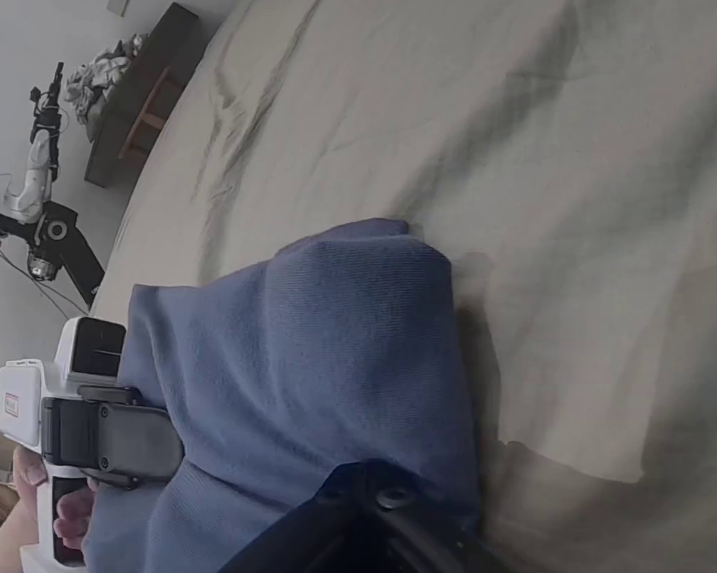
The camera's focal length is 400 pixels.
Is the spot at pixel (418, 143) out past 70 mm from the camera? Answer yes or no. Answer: yes
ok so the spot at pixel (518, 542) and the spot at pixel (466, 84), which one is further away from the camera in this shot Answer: The spot at pixel (466, 84) is further away.
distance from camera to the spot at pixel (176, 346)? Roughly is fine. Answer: About 149 mm.
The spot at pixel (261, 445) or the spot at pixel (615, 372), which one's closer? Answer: The spot at pixel (615, 372) sits closer.
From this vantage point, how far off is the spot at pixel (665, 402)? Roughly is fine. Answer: It's 65 mm away.
